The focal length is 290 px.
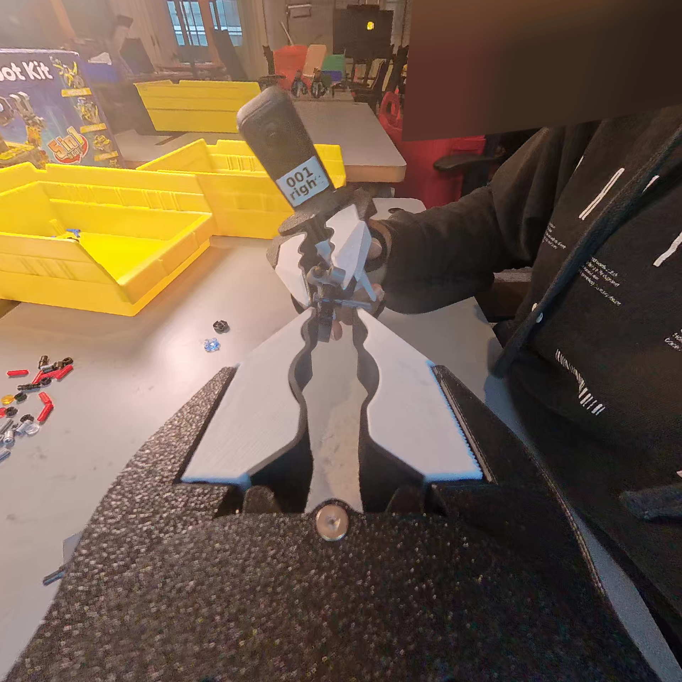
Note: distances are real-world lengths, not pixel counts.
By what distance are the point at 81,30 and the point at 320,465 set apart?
31.75 inches

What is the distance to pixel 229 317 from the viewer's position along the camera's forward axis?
0.347 metres

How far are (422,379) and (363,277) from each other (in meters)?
0.117

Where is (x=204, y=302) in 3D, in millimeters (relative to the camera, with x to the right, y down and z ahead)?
(-174, -49, 366)

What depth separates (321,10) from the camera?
3.735m

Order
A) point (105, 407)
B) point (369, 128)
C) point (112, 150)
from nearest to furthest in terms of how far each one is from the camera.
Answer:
point (105, 407) → point (112, 150) → point (369, 128)

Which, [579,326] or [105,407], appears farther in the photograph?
[105,407]

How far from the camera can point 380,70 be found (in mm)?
3216

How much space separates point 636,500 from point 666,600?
0.066 m

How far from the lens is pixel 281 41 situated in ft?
12.562

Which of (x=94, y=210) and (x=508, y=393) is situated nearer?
(x=508, y=393)

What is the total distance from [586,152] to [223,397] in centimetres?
32.9

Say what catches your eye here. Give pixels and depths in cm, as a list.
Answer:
- grey table (147,369): 28.8 cm
- toy kit box (48,111): 44.5 cm
- black hoodie (590,295): 19.3 cm

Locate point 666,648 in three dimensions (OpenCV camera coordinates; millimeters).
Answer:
(176, 166, 155)

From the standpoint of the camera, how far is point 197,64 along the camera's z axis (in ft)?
11.139

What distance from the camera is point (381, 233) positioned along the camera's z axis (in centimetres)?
31.5

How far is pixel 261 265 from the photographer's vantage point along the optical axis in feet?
1.423

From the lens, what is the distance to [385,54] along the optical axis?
12.388ft
